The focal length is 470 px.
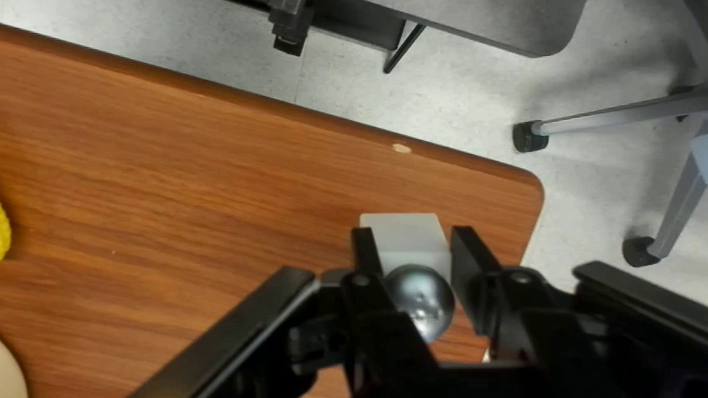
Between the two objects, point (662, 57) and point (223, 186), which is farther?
point (662, 57)

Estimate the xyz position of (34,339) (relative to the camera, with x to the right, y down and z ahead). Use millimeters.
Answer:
(-210, 92, 298)

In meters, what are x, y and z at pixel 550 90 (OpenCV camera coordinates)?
(0.459, -0.254, 1.128)

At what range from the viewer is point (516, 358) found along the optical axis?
11.5cm

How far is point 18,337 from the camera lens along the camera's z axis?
0.296m

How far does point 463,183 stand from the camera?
29.9 centimetres

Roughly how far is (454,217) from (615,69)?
104.2 cm

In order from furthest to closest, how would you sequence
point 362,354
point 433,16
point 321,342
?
point 433,16
point 321,342
point 362,354

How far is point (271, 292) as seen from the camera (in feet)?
0.387

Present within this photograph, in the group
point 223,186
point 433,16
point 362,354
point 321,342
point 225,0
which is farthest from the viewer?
point 225,0

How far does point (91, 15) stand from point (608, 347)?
1.145 metres

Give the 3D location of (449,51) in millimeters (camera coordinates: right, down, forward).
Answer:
(215, -333, 1079)

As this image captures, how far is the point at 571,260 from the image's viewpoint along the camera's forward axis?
49.66 inches

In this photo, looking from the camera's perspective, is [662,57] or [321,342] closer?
[321,342]

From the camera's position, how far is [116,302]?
29.8cm

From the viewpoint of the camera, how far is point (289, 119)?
0.919ft

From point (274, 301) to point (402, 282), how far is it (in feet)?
0.183

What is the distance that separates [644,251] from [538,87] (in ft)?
1.743

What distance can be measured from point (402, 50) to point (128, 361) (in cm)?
84.4

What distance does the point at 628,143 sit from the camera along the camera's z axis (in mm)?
1194

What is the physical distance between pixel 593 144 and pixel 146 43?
1.069 m

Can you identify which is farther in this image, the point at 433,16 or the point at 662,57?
the point at 662,57

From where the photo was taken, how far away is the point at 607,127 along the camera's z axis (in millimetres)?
1174
